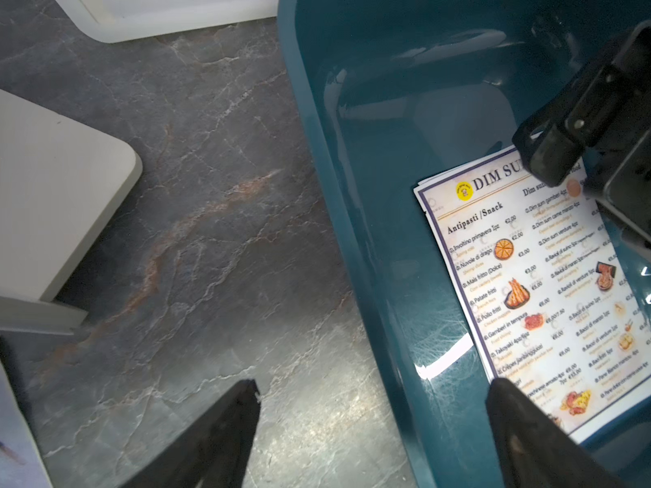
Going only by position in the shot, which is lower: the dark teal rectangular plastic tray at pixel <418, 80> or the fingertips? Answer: the fingertips
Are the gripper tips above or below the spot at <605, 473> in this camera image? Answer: above
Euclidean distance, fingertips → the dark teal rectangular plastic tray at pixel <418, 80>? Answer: 18.7 cm
